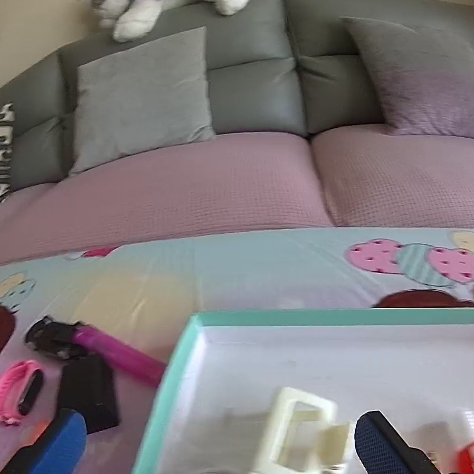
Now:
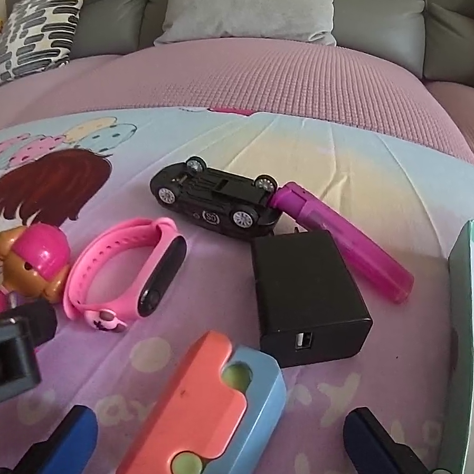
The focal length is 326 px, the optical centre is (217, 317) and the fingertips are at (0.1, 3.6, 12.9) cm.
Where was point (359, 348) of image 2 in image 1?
[118, 419]
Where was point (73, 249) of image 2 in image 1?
out of view
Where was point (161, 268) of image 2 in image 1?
[28, 388]
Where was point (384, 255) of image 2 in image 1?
[142, 356]
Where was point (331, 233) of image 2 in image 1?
[104, 352]
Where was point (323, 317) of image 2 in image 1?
[80, 406]
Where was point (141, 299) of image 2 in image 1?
[19, 406]
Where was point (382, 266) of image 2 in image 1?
[139, 364]
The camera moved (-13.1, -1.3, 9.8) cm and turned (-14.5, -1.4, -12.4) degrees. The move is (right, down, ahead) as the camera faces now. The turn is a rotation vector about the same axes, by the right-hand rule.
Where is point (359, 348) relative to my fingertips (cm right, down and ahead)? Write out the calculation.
Same point in image 1: (118, 419)
Lens distortion: too large to triangulate
Estimated depth ≈ 12.3 cm
Right of the camera ≈ 5.8 cm
Down from the camera ≈ 1.2 cm
Offset = (right, down, depth) - fingertips = (5.8, 1.2, 12.3) - (0.1, 3.6, 12.9) = (5.7, -2.4, -0.6) cm
Between the fingers? no
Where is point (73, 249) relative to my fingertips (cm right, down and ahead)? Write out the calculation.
Same point in image 1: out of view, so can't triangulate
Estimated depth ≈ 17.4 cm
Right of the camera ≈ -8.4 cm
Down from the camera ≈ -4.0 cm
Offset = (right, down, depth) - fingertips = (-8.4, -4.0, 17.4) - (0.1, 3.6, 12.9) = (-8.5, -7.6, 4.5) cm
Between the fingers? no
